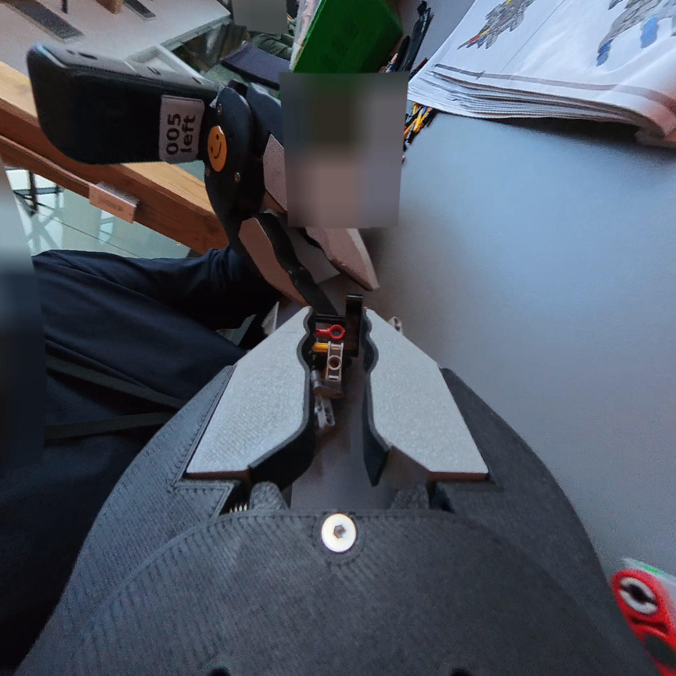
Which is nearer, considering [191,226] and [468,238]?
[468,238]

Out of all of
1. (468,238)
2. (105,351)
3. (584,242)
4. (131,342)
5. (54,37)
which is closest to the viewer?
(584,242)

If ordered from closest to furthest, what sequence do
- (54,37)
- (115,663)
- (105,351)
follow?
(115,663) → (105,351) → (54,37)

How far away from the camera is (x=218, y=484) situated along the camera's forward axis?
2.41 inches

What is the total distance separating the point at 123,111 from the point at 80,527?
30.2cm

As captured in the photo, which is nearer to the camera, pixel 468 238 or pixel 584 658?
pixel 584 658

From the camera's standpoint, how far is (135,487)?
0.197 ft

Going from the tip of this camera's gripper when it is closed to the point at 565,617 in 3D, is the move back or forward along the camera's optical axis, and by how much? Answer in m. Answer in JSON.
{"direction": "back", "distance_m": 0.112}

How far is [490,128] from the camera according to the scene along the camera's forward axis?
0.179 m

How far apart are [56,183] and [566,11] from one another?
1.257 m

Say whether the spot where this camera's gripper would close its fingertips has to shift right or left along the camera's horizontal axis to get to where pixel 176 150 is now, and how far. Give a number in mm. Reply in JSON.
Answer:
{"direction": "left", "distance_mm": 104}

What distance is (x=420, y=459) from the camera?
0.217 ft

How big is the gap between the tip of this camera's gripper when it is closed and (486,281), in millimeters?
76

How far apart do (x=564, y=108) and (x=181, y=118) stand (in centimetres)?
20.3

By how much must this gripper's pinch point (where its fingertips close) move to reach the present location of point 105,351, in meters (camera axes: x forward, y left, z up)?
(0.163, 0.258, -0.029)

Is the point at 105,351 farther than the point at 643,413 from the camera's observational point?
Yes

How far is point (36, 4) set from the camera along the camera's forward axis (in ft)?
9.674

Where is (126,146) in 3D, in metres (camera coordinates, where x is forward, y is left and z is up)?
(0.158, 0.118, 0.106)

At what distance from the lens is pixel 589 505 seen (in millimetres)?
84

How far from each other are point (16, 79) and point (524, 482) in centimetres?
136.8

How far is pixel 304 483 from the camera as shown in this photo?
207 millimetres

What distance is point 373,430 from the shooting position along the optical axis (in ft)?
0.240

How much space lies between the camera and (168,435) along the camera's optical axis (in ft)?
0.233

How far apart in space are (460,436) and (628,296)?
0.079m

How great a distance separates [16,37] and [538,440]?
490.2cm

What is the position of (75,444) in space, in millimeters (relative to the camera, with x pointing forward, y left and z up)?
(261, 241, -98)

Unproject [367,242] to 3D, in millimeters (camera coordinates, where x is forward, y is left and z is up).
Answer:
(262, -27, 89)
